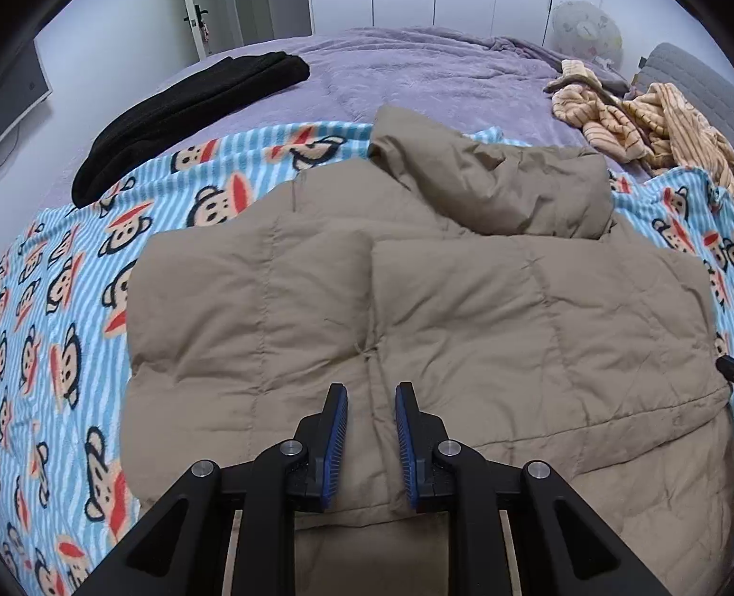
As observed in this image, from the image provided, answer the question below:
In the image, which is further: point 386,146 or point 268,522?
point 386,146

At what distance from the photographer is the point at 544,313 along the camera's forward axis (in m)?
0.133

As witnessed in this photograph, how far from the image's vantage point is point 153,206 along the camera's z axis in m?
0.250

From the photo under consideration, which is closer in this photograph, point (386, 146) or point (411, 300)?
point (411, 300)

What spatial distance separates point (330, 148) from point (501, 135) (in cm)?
21.8

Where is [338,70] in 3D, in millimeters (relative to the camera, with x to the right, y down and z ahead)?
(-58, -446, 441)

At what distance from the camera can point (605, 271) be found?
149mm

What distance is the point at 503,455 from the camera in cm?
9.7

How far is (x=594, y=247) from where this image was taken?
0.164 metres

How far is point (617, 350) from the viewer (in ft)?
0.386

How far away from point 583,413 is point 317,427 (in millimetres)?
123

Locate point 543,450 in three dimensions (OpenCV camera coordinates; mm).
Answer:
(77, 66, 98)

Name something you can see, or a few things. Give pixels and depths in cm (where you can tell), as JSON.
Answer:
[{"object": "door", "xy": [197, 21]}, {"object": "grey headboard", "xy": [701, 83]}, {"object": "black folded garment", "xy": [188, 120], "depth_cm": 34.3}, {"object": "purple bedspread", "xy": [416, 73], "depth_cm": 45.3}, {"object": "tan quilted puffer jacket", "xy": [416, 296], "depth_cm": 14.2}, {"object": "blue striped monkey-print blanket", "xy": [60, 296]}]

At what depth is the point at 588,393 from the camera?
109 millimetres

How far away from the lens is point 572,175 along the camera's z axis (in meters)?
0.195

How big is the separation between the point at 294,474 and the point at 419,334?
0.088 meters

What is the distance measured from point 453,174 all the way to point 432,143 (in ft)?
0.099

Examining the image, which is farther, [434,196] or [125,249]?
[125,249]
